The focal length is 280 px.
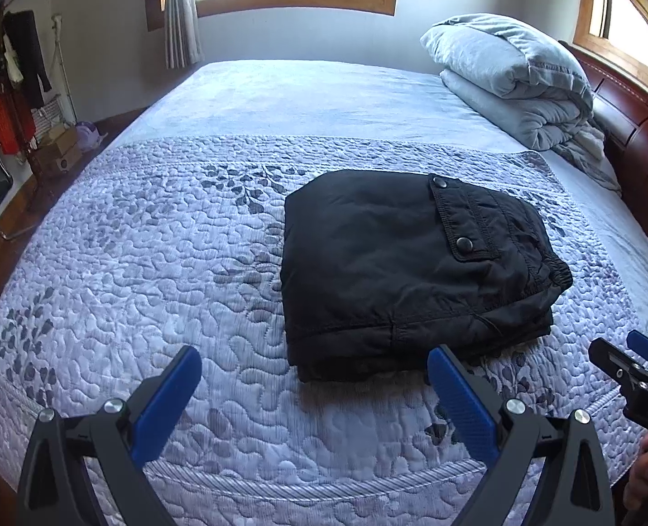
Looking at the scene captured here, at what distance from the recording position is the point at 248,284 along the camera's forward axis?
31.1 cm

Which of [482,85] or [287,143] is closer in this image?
[287,143]

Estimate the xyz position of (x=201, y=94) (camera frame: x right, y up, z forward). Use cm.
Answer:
(-48.6, 68.8, 89.0)

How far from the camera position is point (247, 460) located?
0.189 meters

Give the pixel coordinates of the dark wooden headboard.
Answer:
(639, 125)

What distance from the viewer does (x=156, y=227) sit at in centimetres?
37.7

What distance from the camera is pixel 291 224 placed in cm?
28.0

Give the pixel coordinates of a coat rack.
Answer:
(0, 31)

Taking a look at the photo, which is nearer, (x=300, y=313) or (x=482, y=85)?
(x=300, y=313)

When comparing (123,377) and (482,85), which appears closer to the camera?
(123,377)

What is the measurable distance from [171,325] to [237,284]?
0.300 feet

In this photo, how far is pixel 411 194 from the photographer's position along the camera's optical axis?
0.947 ft

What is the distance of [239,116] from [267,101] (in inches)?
6.17

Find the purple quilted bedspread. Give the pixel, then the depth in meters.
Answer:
(154,265), 0.326 meters

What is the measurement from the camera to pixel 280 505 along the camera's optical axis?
16.4cm

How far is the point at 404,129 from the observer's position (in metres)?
0.702

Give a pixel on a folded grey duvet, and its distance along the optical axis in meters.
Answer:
[512,79], 0.673 meters

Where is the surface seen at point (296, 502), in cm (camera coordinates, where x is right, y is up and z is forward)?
(-2.1, -20.1, 16.8)

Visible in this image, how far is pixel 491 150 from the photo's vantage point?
26.31 inches

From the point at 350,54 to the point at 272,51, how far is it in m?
0.569

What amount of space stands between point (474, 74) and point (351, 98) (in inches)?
21.57
